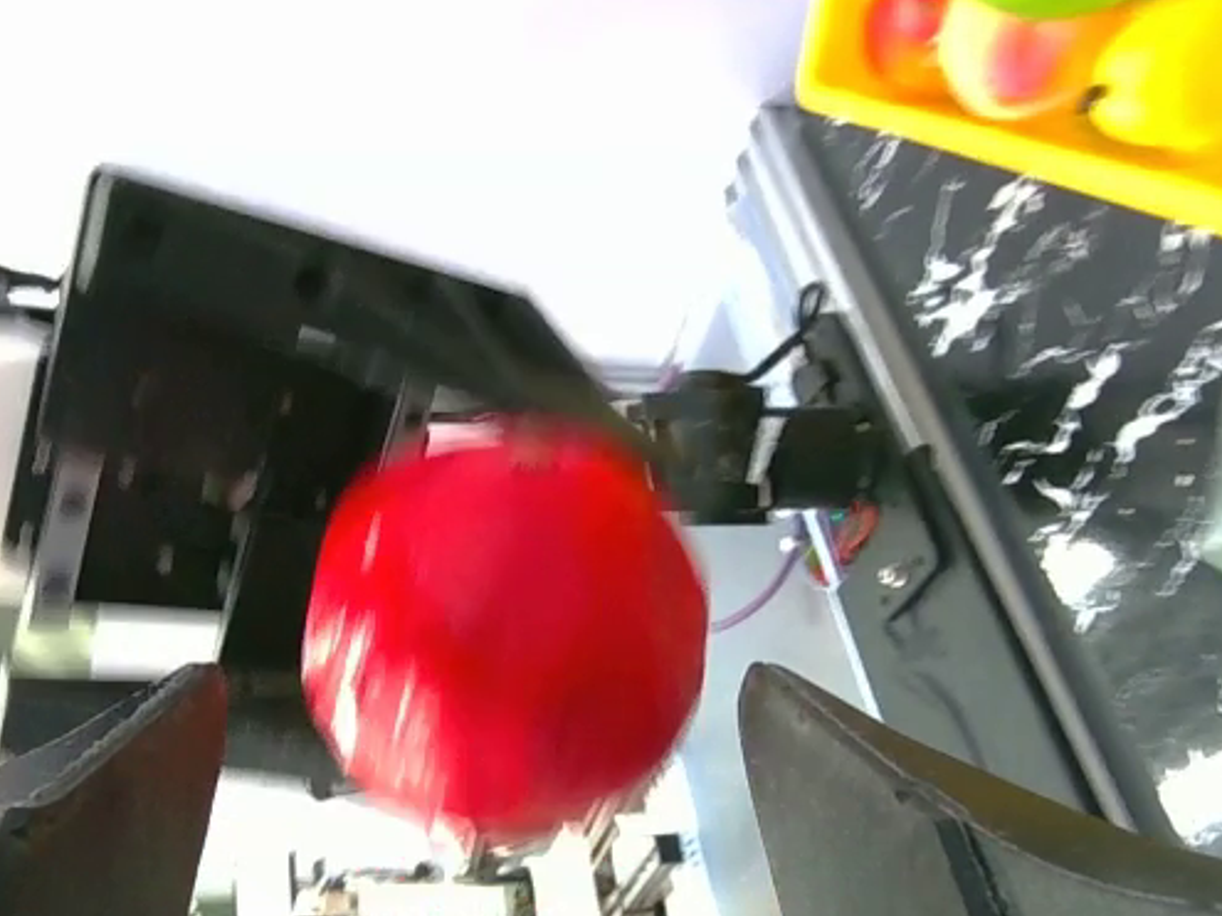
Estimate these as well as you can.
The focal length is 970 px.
breadth of the red fruit at (502, 640): 6.9 cm.
the red fruit at (502, 640) observed depth: 15.1 cm.
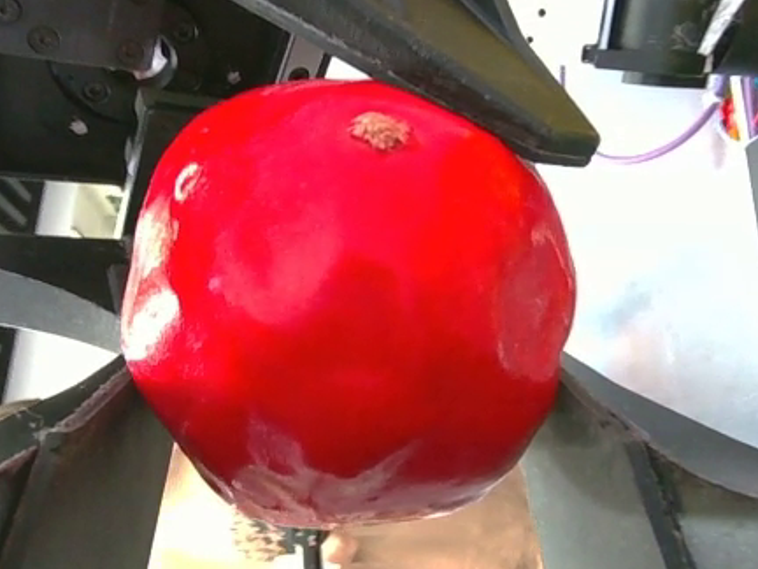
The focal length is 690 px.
the red fruit observed depth: 8.5 cm.
